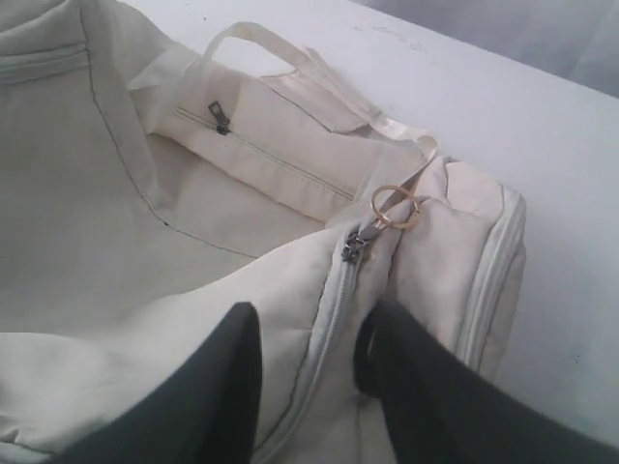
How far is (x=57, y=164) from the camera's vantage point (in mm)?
351

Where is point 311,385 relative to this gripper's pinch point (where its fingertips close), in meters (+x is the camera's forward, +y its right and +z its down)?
(0.095, 0.000, 0.044)

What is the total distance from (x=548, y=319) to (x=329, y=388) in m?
0.269

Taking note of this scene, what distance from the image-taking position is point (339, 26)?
22.75 inches

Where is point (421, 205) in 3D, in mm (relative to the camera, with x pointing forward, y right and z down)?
(288, 68, -4)

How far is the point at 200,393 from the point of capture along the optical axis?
7.8 cm

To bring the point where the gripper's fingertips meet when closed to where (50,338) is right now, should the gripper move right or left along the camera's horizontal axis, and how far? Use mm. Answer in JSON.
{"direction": "left", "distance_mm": 140}

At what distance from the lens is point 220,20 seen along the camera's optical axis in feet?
1.873

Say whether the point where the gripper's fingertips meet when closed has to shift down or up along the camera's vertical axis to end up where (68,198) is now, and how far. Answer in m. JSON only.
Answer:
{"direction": "up", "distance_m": 0.044}

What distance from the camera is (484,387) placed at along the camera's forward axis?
0.078 meters

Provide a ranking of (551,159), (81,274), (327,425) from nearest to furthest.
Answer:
1. (327,425)
2. (81,274)
3. (551,159)

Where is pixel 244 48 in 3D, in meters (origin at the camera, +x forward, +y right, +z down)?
(0.540, -0.073, -0.184)

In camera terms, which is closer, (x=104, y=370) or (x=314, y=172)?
(x=104, y=370)

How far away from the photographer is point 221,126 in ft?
1.468

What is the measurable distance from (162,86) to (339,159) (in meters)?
0.165

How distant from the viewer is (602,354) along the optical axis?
0.401 meters

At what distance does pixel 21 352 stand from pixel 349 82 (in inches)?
15.76

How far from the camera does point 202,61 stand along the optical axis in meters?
0.433

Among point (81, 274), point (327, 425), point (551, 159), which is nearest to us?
point (327, 425)

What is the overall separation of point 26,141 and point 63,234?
7.0 cm

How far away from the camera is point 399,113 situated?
20.26 inches

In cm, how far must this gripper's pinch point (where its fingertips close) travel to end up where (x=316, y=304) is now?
11.9

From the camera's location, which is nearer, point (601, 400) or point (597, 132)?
point (601, 400)

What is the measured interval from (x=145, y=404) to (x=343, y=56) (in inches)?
20.69

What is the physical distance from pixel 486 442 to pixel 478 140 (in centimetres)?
48.0

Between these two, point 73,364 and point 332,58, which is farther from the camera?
point 332,58

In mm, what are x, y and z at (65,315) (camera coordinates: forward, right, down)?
(342, -173, 74)
